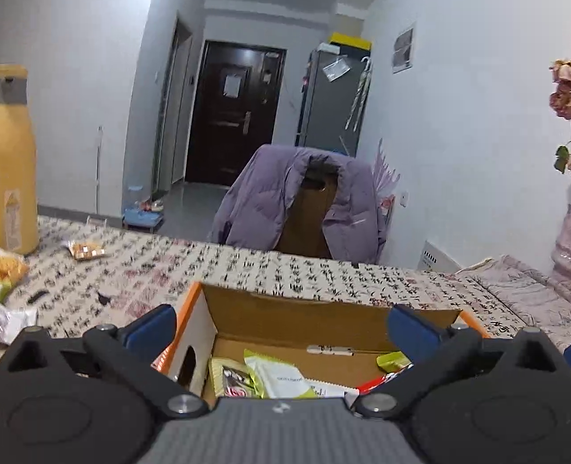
(1) between point (193, 295) and point (179, 153) which is further from camera
a. point (179, 153)
b. point (193, 295)
Solution: a.
(2) Find out if point (223, 227) is farther than 2 m from the camera
a. Yes
b. No
Solution: b.
(3) Checking: how far is point (179, 133) from my camera right now?
a. 2.05 m
b. 4.08 m
c. 8.13 m
Solution: b.
